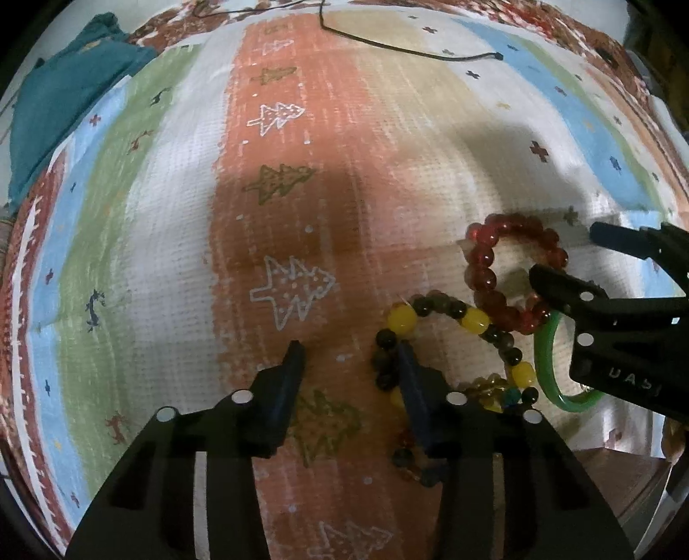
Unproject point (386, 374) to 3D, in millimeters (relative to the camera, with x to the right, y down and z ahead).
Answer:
(17, 40, 112)

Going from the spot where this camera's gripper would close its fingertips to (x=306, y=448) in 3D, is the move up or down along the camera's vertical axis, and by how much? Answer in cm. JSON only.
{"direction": "down", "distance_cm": 3.8}

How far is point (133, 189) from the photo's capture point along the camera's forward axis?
14.0 cm

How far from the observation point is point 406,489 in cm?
9.4

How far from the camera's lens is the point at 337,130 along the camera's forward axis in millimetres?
150

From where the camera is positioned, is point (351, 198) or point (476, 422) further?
point (351, 198)

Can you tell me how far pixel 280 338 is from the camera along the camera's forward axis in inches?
4.54

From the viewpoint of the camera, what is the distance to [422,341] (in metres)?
0.118

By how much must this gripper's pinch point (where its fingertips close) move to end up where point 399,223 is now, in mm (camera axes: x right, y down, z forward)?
(26, -66, 1)

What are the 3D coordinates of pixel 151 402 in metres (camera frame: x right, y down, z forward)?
(-0.107, 0.064, 0.104)

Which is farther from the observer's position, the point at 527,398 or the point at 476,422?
the point at 527,398

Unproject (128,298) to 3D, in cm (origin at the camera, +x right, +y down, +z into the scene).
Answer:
(-13.1, 0.8, 11.7)

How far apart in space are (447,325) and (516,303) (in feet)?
0.143

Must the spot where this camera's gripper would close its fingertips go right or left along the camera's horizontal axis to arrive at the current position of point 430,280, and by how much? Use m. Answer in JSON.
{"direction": "right", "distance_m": 0.040}

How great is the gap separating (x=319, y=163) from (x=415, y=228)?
67 mm

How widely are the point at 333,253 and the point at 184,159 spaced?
13.3 cm

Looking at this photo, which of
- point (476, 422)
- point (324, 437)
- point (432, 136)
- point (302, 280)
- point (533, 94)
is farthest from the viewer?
point (533, 94)

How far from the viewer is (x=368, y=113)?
0.511 feet

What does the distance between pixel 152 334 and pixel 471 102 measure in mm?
275

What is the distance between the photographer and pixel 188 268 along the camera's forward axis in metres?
0.122

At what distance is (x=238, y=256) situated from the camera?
0.409 ft

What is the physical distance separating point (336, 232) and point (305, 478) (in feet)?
0.389

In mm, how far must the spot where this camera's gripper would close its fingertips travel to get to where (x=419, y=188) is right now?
96

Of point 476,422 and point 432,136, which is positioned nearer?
point 476,422

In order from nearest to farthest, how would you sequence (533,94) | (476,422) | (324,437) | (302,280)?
(476,422) < (324,437) < (302,280) < (533,94)

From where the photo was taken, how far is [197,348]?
0.112m

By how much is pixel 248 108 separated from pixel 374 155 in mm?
110
